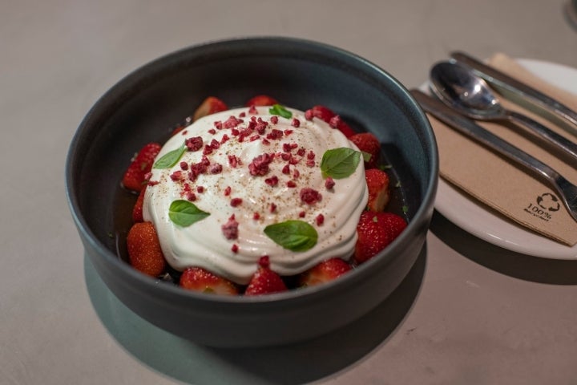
viewer distance to the strawberry located at [206, 281] ... 37.2 cm
object width the whipped cream dome located at [253, 193] ... 10.1 cm
3D distance between the whipped cream dome located at [253, 193] and the strawberry located at [206, 281] ... 4.6 cm
distance from camera to the whipped cream dome located at [253, 193] ... 39.0 cm
